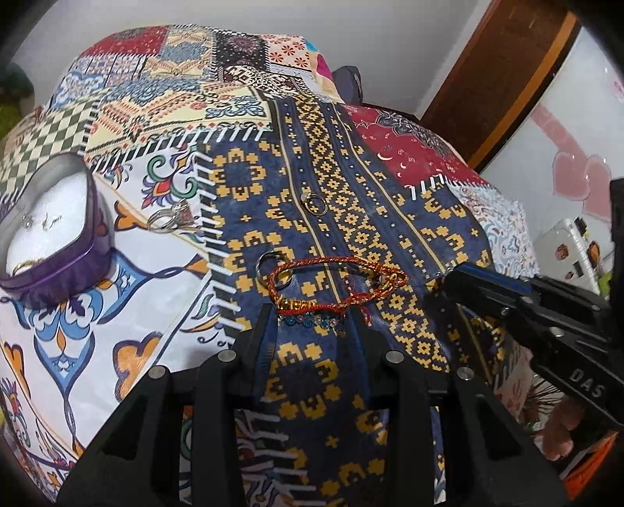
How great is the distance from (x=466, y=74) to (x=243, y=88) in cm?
199.8

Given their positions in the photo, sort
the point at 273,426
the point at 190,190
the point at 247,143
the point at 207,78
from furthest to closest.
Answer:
the point at 207,78 → the point at 247,143 → the point at 190,190 → the point at 273,426

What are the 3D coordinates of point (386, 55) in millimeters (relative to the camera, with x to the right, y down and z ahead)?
(522, -1387, 1213)

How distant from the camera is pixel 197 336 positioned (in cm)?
10.0

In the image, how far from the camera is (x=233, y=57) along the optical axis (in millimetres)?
403

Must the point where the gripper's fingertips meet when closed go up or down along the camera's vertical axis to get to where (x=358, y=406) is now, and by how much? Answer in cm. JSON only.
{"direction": "down", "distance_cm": 4.4}

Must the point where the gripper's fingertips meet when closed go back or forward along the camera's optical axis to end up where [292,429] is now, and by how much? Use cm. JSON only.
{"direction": "back", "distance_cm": 4.1}

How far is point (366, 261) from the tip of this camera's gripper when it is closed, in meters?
0.054

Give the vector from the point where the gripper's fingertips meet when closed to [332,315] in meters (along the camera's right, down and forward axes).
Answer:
(0.012, 0.002, 0.003)

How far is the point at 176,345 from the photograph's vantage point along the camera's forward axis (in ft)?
0.308

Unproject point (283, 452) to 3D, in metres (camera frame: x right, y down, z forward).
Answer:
(-0.014, 0.093, 0.081)

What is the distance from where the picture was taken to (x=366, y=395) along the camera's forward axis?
69 mm

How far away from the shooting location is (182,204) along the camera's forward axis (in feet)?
0.458

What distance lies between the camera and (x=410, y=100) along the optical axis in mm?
1663

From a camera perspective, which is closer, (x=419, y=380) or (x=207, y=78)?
(x=419, y=380)

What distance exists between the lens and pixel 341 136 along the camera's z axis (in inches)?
8.24

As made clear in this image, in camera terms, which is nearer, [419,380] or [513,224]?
[419,380]

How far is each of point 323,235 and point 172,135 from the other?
0.136m

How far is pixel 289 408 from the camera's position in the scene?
9.6cm

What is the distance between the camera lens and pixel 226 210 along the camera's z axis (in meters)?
0.152

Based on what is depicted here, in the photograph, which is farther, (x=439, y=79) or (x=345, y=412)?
(x=439, y=79)

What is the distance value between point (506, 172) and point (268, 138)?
3.698 ft

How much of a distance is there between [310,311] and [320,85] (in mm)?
643

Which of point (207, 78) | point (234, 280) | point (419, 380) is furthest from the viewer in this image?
point (207, 78)

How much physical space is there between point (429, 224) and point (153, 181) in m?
0.199

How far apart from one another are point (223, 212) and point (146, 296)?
0.075 m

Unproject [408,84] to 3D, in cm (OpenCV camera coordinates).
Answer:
(78.0, -136.6, 150.1)
